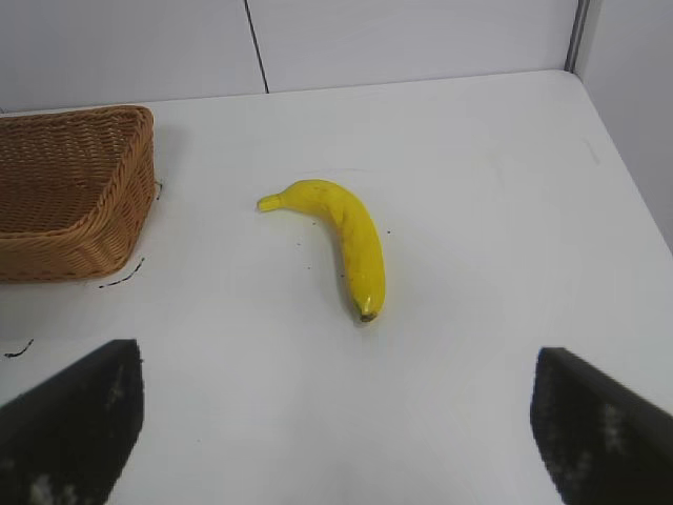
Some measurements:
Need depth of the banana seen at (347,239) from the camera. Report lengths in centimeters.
46.9 cm
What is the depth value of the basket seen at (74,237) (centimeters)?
42.5 cm
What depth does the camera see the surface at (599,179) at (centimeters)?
53.3 cm
